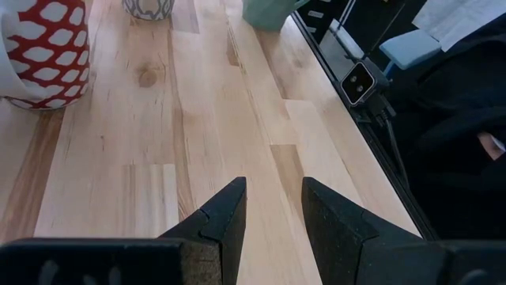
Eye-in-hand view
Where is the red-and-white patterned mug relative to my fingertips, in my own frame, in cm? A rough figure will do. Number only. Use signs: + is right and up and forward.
(-15, 6, 8)
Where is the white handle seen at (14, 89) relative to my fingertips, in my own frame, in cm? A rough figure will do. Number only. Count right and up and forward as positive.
(-16, 3, 6)
